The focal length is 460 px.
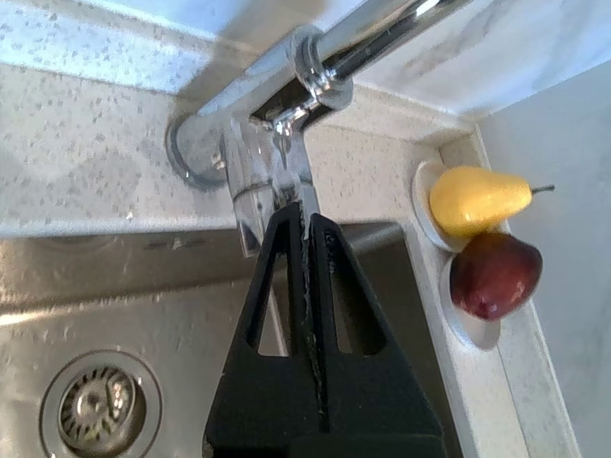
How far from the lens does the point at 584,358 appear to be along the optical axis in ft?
1.589

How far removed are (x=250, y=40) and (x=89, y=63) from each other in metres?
0.098

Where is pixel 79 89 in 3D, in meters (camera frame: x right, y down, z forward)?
(-0.128, -0.079, 0.244)

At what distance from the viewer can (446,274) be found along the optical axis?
47.0 centimetres

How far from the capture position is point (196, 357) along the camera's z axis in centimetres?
49.5

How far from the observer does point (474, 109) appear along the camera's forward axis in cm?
51.8

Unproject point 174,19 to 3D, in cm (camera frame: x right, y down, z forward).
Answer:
(-7.3, -11.6, 24.5)

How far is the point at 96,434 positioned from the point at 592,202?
0.533 metres

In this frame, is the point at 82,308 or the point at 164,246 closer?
the point at 164,246

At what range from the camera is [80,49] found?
22.9 centimetres

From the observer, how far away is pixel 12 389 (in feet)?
1.169

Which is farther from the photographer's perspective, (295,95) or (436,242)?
(436,242)

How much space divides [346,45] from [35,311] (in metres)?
0.353

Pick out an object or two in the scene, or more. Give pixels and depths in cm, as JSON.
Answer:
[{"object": "tap lever", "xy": [262, 185], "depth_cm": 23.1}]

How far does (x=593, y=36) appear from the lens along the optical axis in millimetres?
411

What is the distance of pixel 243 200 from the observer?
0.235 metres

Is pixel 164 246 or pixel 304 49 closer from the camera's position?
pixel 304 49
